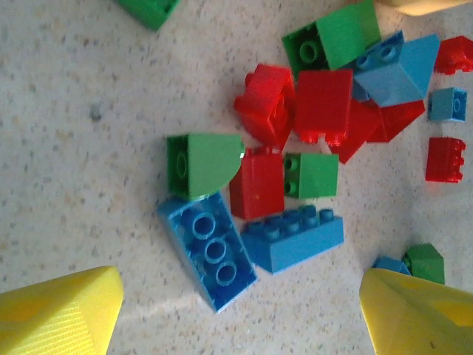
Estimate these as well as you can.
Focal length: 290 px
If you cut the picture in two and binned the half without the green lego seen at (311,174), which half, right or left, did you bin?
left

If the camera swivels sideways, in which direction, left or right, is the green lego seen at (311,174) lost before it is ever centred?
left

